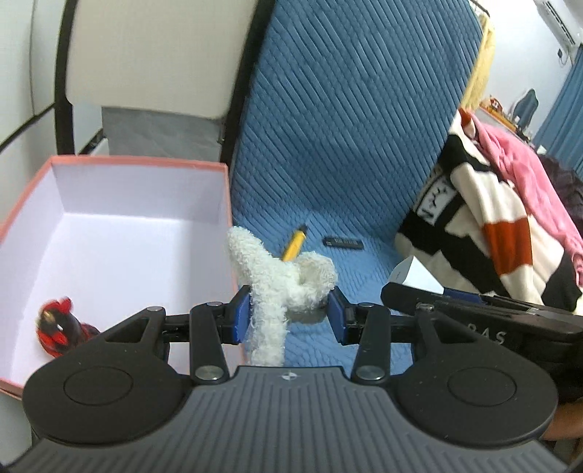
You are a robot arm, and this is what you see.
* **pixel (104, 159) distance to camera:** 33 cm
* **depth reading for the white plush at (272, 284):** 15 cm
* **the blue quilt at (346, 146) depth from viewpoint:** 43 cm
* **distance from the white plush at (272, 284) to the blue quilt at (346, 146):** 34 cm
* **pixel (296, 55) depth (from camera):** 32 cm
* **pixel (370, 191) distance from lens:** 50 cm
